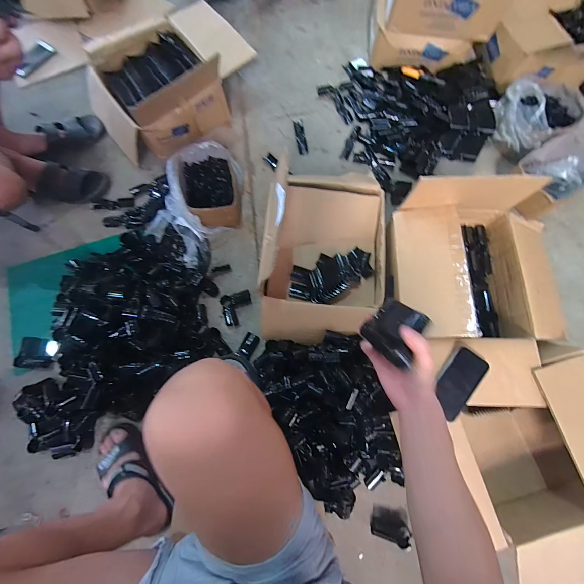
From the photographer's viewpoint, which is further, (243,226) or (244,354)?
(243,226)

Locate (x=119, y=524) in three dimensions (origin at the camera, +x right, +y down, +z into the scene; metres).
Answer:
(-0.311, 0.418, 0.521)

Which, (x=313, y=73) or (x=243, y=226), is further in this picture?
(x=313, y=73)

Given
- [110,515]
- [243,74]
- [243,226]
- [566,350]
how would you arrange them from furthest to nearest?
[243,74]
[243,226]
[566,350]
[110,515]

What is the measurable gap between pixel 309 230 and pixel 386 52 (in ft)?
2.255

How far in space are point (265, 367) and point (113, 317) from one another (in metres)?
0.361

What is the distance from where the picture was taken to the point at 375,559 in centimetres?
62.2

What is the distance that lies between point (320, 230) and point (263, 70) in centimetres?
68.2

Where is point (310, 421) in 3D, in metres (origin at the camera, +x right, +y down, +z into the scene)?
(0.039, 0.277, 0.622)

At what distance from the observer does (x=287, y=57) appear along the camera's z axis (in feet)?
3.349

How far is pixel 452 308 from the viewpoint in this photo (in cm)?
61.5

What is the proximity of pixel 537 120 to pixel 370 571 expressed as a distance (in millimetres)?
1180

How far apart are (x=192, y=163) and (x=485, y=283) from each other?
2.858 ft

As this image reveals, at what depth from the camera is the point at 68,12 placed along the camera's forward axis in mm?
1076

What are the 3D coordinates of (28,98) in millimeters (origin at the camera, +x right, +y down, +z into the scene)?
(-939, -688, 1034)

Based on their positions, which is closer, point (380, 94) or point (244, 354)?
point (244, 354)

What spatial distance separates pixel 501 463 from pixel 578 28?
3.995ft

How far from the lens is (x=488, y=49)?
909mm

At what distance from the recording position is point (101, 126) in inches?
37.46

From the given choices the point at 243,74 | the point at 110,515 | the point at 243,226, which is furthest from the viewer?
the point at 243,74

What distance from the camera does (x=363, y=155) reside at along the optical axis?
0.906 m

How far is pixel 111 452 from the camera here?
0.656 meters

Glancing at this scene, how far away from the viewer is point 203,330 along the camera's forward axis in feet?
2.477
